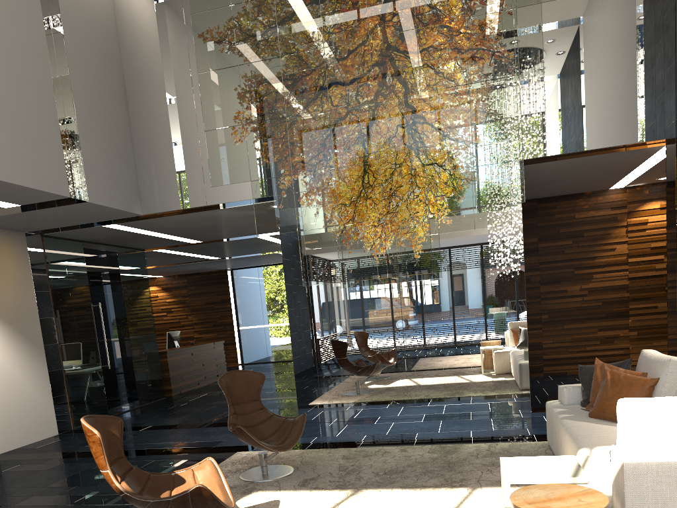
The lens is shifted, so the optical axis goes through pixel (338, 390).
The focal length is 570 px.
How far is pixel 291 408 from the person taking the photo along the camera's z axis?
333 inches

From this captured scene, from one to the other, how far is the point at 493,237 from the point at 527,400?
1.90 meters

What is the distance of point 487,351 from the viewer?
659 centimetres

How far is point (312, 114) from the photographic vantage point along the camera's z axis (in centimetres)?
571

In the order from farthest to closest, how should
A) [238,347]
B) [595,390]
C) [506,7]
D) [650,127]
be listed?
[238,347] > [650,127] > [506,7] > [595,390]

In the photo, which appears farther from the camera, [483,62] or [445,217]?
[445,217]

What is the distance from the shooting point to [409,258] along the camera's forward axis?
5.72 m

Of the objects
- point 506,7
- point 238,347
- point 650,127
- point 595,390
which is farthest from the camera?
point 238,347

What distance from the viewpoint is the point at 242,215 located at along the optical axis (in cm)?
795

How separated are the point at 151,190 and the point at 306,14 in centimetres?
286

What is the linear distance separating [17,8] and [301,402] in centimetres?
490

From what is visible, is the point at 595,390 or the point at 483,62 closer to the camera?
the point at 595,390

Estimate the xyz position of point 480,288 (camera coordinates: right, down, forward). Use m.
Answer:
(1.62, -1.17, 6.49)

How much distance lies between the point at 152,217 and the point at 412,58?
3898 mm

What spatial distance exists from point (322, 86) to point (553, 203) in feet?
15.6

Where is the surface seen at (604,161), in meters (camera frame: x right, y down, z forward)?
(3.10, -2.67, 6.63)

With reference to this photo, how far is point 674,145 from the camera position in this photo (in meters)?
5.88

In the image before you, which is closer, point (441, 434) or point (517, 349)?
point (441, 434)

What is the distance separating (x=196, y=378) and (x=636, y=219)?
867cm

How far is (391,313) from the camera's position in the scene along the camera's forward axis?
22.2 ft

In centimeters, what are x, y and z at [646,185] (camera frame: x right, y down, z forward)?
(461, -307, 852)

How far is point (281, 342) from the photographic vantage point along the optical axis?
54.8 ft

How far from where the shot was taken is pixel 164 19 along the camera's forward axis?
22.3 ft
